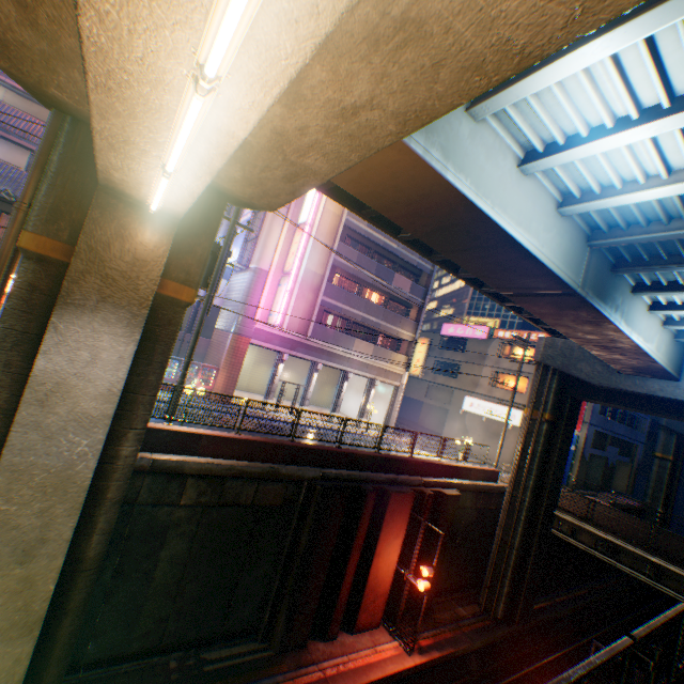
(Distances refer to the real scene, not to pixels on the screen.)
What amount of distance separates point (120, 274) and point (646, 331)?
625 inches

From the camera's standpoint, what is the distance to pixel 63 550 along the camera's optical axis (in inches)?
274

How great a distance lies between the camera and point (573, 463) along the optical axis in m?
29.0

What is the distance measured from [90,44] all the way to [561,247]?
9.01m

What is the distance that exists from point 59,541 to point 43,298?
16.0ft

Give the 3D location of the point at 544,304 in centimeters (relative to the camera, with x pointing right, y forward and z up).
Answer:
(608, 1027, 114)

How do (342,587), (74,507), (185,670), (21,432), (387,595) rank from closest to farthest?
(21,432), (74,507), (185,670), (342,587), (387,595)

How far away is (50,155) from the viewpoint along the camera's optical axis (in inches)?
271

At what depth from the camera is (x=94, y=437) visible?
7062 millimetres

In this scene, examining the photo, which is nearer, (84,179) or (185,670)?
(84,179)

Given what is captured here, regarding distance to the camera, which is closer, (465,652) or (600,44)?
(600,44)

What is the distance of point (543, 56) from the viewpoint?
2.62m

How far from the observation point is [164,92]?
3.35 m

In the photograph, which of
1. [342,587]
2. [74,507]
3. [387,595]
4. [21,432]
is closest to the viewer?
[21,432]

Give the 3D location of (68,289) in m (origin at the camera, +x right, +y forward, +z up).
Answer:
(-5.27, 6.61, 1.02)

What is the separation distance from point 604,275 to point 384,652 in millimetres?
15840

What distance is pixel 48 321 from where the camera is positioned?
267 inches

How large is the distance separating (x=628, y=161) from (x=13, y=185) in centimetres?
2220

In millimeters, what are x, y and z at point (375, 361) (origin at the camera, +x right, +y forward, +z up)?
(2769, 28125, -1626)

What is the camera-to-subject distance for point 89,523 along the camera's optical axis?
24.5 ft

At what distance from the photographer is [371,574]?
14.4 m

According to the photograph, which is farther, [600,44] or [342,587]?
[342,587]

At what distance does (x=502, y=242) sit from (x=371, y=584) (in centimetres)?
1447
